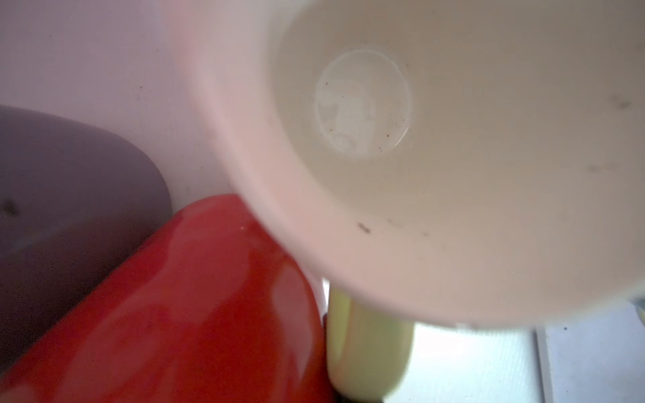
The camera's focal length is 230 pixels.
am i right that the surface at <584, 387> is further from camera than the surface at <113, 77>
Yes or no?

Yes

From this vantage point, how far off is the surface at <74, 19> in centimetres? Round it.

Approximately 10 centimetres

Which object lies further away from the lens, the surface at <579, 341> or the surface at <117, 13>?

The surface at <579, 341>

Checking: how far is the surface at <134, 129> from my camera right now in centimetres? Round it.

Approximately 12 centimetres

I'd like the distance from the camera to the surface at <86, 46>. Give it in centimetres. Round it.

Approximately 11 centimetres

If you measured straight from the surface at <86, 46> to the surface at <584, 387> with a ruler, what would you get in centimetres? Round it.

Approximately 37 centimetres

